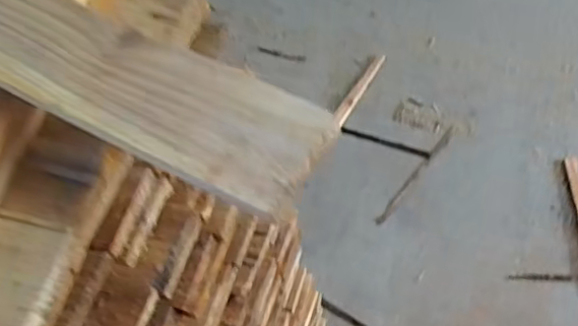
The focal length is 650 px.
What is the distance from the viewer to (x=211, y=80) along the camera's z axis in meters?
0.39

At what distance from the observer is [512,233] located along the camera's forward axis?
2.10m

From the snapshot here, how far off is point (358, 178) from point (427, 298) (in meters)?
0.49

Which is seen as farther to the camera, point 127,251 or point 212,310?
point 212,310

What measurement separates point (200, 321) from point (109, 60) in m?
0.28

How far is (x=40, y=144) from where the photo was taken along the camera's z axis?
454 mm

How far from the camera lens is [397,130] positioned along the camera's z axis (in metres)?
2.36

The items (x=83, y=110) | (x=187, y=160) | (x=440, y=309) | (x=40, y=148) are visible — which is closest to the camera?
(x=187, y=160)

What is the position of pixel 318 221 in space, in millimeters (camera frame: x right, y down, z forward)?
(107, 203, 2195)

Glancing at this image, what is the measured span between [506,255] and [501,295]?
135 millimetres

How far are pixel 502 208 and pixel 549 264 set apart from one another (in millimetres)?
243

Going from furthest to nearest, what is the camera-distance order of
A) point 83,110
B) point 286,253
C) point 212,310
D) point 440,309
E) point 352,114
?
point 352,114, point 440,309, point 286,253, point 212,310, point 83,110

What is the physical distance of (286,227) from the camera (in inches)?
31.20

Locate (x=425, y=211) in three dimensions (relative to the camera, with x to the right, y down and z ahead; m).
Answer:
(0.478, 0.171, 2.203)

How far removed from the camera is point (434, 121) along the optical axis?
2369 millimetres

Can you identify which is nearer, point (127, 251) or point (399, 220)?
point (127, 251)

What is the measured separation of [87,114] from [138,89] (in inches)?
1.32

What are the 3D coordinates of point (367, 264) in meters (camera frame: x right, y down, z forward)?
(0.269, 0.344, 2.148)

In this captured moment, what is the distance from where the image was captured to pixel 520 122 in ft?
7.47

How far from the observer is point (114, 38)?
1.380 feet

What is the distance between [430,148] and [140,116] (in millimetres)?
2018

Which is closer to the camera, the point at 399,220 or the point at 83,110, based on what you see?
the point at 83,110

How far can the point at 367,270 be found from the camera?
84.39 inches
